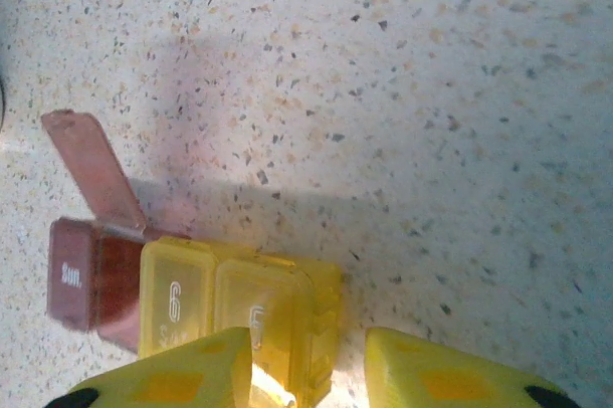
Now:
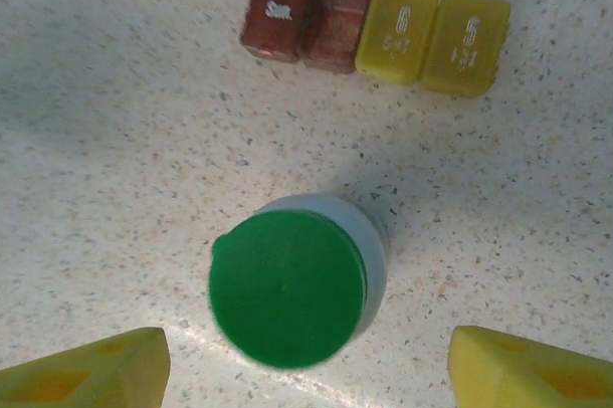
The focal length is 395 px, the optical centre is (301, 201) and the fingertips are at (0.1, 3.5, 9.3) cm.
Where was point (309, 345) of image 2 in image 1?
out of view
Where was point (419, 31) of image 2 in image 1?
[195, 319]
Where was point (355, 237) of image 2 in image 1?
out of view
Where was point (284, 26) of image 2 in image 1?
[77, 296]
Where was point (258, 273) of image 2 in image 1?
out of view
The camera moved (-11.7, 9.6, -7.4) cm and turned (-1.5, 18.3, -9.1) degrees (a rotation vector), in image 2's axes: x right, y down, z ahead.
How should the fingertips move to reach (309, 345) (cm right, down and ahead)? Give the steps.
Same point in image 1: out of view, so can't triangulate
Depth ≈ 9.4 cm
Right of the camera = (x - centre x) × depth / focal length = (309 - 301) × 9.4 / 395 = 0.2 cm
Down from the camera = (y - centre y) × depth / focal length = (345 - 201) × 9.4 / 395 = 3.4 cm
Offset = (right, down, depth) - fingertips = (0.2, 3.4, 9.4) - (0.1, 3.5, 9.3) = (0.1, -0.1, 0.1) cm
Between the fingers? yes
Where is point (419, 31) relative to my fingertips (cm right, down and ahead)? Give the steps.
Same point in image 1: (195, 319)
Lens distortion: small
Without the rotation = (195, 319) rotated by (1.5, -18.3, 9.1) degrees = (23, 294)
Shift in x = 23 - 419 = -396 px
Pixels from centre = 23 - 301 = -278 px
Depth = (focal length × move right - pixels from centre × move ahead) / shift = (395 × (-11.7) - (-278) × (-7.4)) / (-396) = (-4621.5 - 2057.2) / (-396) = -6678.7 / (-396) = 16.9 cm
Right of the camera = (x - centre x) × depth / focal length = (419 - 301) × 16.9 / 395 = 5.0 cm
Down from the camera = (y - centre y) × depth / focal length = (31 - 201) × 16.9 / 395 = -7.3 cm
Offset = (right, down, depth) - fingertips = (5.0, -7.3, 16.9) - (0.1, 3.5, 9.3) = (4.9, -10.8, 7.6) cm
Between the fingers? no
